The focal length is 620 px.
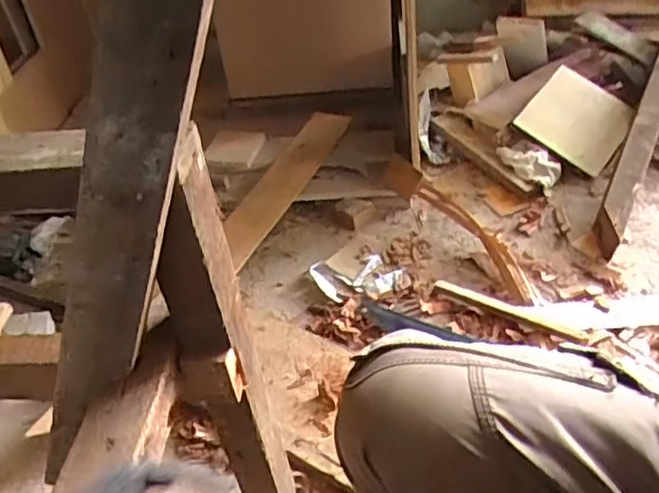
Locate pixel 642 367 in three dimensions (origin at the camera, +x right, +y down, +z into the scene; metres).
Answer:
(0.461, 0.178, 0.914)

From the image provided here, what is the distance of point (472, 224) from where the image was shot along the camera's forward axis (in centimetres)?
120.8

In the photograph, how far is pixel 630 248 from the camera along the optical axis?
109.7 centimetres

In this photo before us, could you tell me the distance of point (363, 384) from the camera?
1.392 feet

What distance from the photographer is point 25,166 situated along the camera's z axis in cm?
44.7

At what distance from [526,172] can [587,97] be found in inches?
9.82

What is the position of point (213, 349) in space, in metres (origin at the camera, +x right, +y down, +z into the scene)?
(-0.109, 0.098, 0.590)

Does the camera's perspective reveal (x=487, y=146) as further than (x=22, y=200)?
Yes

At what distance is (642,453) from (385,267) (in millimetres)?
765

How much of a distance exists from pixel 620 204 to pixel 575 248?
10.6 centimetres

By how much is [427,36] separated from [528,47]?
0.306 metres

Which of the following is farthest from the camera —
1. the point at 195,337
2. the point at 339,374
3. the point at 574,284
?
the point at 574,284

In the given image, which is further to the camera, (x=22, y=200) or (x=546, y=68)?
(x=546, y=68)

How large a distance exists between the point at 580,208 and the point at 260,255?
0.624 meters

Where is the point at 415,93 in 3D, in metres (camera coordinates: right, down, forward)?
(0.193, -0.344, 1.399)

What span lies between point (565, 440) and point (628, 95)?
1.273 metres

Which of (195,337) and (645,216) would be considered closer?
(195,337)

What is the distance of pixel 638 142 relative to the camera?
1.151m

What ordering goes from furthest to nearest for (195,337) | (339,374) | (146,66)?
(339,374)
(195,337)
(146,66)

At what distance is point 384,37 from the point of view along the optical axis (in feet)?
5.107

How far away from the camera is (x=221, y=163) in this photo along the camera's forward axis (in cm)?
127.5

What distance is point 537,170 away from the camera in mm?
1252

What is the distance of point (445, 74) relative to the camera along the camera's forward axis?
1.500 metres
